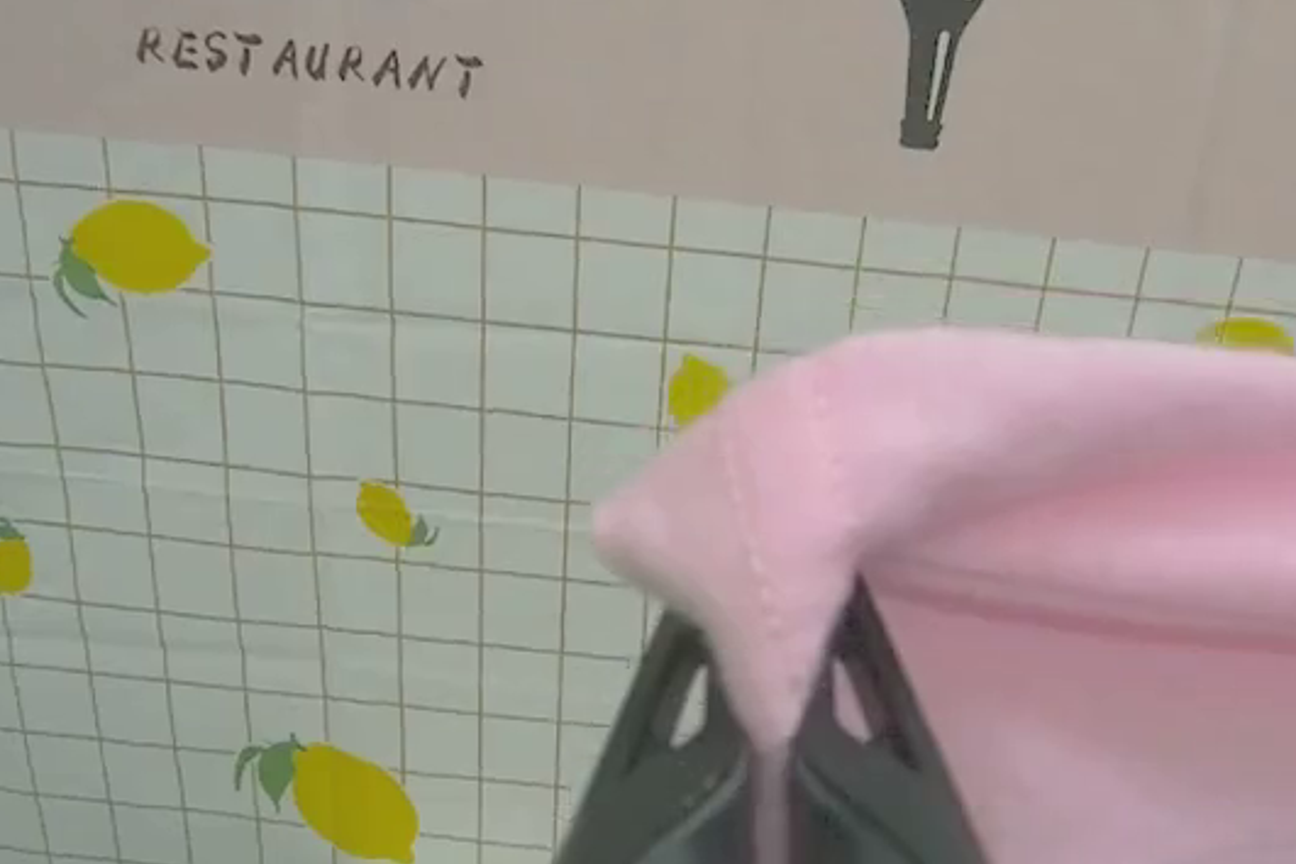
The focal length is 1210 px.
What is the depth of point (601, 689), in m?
0.69
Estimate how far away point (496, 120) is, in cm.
57.0
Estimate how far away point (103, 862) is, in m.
0.76
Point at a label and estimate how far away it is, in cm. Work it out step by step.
Pixel: (179, 47)
Edge pixels: (138, 42), (475, 78)
Span in pixels = √((475 - 138)² + (78 - 42)²) = 339 px
True span ≈ 15.9 cm
Distance from the camera = focal length × true span / span in pixels = 1210 × 15.9 / 339 = 56.8 cm
